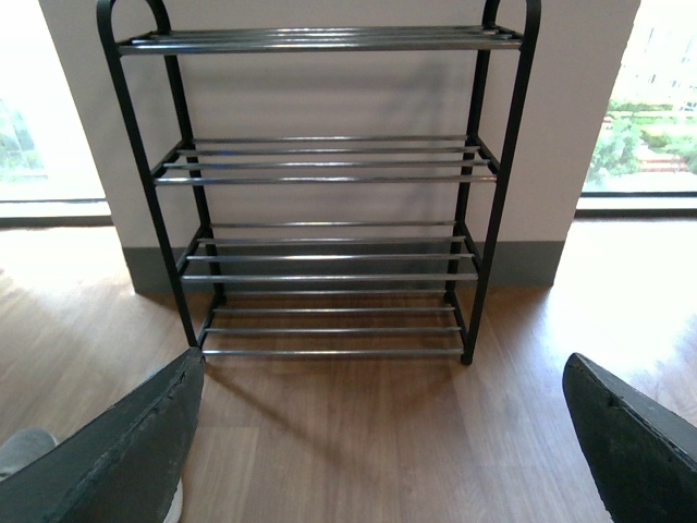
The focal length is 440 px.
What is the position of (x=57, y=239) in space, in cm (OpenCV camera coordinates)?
(-79.1, -7.5, 116.6)

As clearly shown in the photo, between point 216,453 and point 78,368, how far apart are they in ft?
1.101

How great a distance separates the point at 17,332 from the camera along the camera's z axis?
853mm

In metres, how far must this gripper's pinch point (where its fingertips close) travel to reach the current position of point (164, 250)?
0.596

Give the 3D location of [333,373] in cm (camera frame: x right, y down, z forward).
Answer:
(-2.6, 18.7, 76.3)

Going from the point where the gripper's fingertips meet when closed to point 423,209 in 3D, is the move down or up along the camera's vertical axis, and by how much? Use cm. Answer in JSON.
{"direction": "up", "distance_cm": 13.3}

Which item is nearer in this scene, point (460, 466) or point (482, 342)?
point (460, 466)

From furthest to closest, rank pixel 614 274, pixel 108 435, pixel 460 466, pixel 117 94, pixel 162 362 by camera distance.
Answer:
pixel 614 274 → pixel 162 362 → pixel 460 466 → pixel 117 94 → pixel 108 435

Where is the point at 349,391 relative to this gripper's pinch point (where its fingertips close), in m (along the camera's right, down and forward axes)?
(-0.007, 0.187, 0.628)

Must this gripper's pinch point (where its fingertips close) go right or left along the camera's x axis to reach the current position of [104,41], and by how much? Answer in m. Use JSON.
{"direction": "left", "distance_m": 0.268}

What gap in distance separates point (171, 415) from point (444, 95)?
0.705 m

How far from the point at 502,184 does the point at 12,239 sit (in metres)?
1.268

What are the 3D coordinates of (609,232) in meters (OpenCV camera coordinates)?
(0.723, -0.095, 1.194)

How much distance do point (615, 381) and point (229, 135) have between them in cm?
73.2

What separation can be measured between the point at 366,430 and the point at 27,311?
2.516 feet

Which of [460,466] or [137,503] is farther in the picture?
[460,466]

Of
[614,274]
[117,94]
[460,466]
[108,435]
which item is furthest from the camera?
[614,274]

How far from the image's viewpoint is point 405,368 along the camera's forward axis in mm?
769

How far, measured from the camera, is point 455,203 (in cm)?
84.1

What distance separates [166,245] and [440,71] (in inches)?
19.33

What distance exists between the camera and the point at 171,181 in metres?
0.586

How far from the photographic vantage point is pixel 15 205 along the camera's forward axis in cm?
124.4

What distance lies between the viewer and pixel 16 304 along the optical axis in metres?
0.930

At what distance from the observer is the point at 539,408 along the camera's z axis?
0.694m

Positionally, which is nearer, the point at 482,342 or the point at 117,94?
the point at 117,94

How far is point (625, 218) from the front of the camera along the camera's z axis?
1.265 metres

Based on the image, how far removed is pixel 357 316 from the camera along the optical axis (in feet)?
2.894
